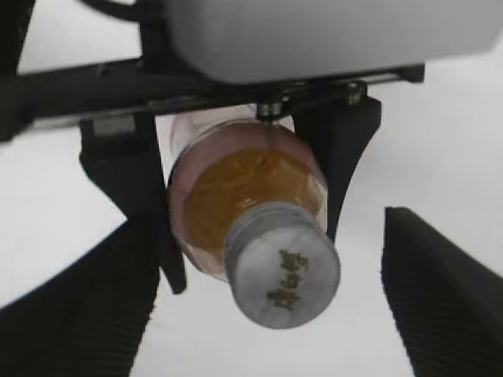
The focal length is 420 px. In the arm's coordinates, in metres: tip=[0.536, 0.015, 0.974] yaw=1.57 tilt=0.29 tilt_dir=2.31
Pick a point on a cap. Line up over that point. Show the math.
Cap: at (282, 264)
Spot straight below the gripper: (274, 242)
Error right in the image ≈ -0.002 m
Error up in the image ≈ 0.001 m
Image right, in the arm's axes = (cos(yaw), sin(yaw)) = (cos(1.57), sin(1.57)) = (0.001, 1.000)
Image up, in the arm's axes = (-sin(yaw), cos(yaw)) = (-1.000, 0.001)
Move = error right · image right + error up · image up = -0.002 · (0.001, 1.000) + 0.001 · (-1.000, 0.001) = (-0.001, -0.002) m
Target = tip + move = (0.536, 0.015) + (-0.001, -0.002) = (0.535, 0.013) m
Length of the move = √((-0.001)² + (-0.002)²) = 0.002 m
Lined up before moving (within 0.02 m)? 0.002 < 0.02, so yes
